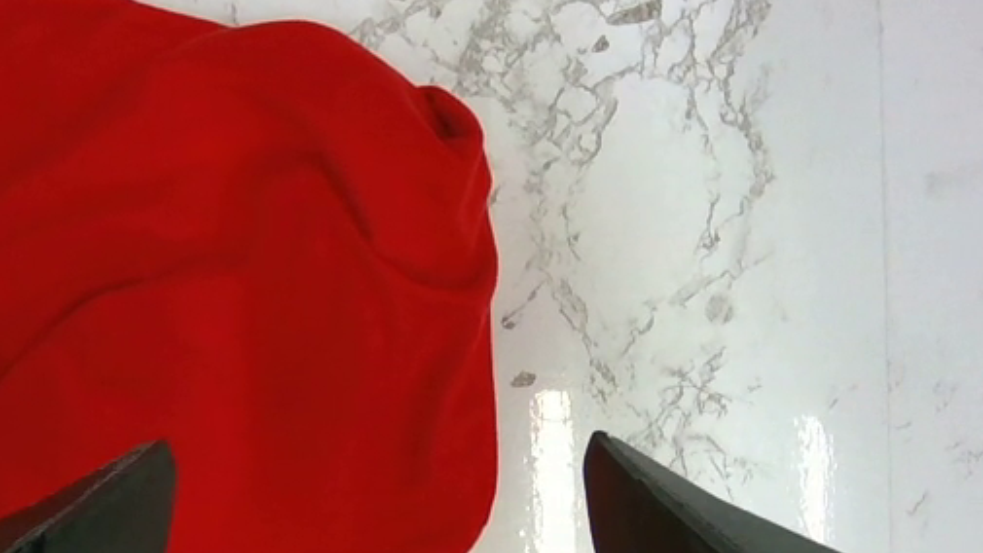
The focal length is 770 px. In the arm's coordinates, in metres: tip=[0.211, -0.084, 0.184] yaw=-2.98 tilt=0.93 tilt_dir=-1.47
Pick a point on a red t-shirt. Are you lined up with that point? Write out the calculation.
Red t-shirt: at (180, 285)
Spot straight below the gripper: (352, 432)
Offset right in the picture ≈ -0.061 m
Offset up in the picture ≈ 0.053 m
Picture right, in the arm's axes = (cos(yaw), sin(yaw)) = (cos(-2.98), sin(-2.98)) = (-0.987, -0.161)
Picture up, in the arm's axes = (-sin(yaw), cos(yaw)) = (0.161, -0.987)
Move = offset right · picture right + offset up · picture up = -0.061 · (-0.987, -0.161) + 0.053 · (0.161, -0.987) = (0.069, -0.042) m
New position = tip + move = (0.211, -0.084) + (0.069, -0.042) = (0.280, -0.126) m
Distance to move = √(0.069² + (-0.042)²) = 0.081 m
Lined up (within 0.02 m)? 0.081 ≥ 0.02, so no
